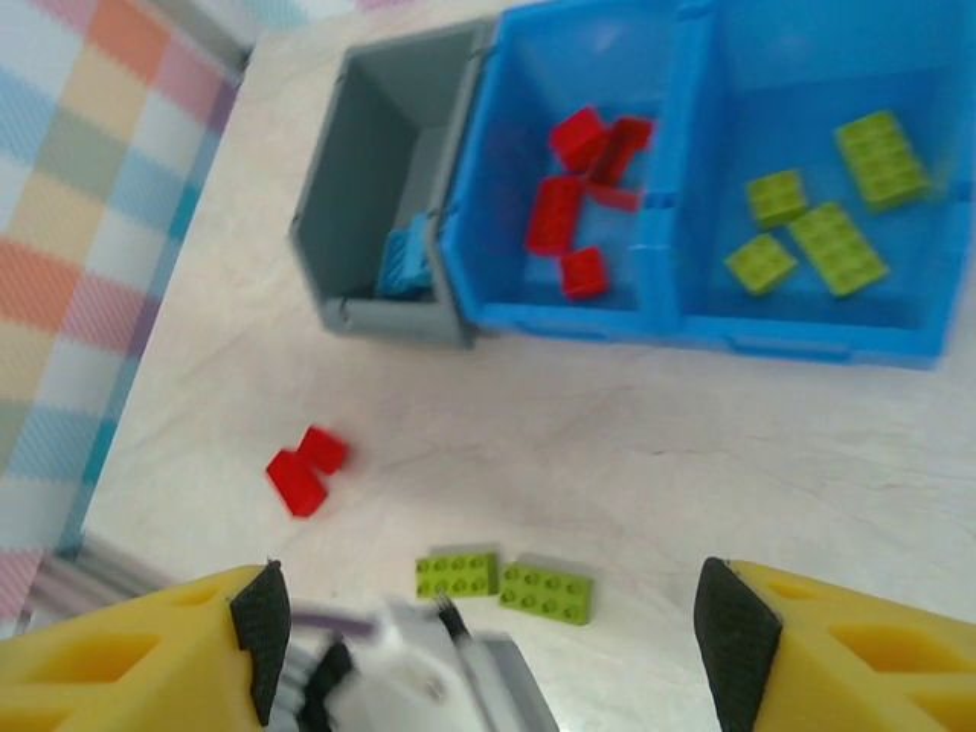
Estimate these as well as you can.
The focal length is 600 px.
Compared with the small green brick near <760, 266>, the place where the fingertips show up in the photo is lower.
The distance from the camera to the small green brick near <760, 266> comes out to 16 inches.
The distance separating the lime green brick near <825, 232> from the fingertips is 16 inches.
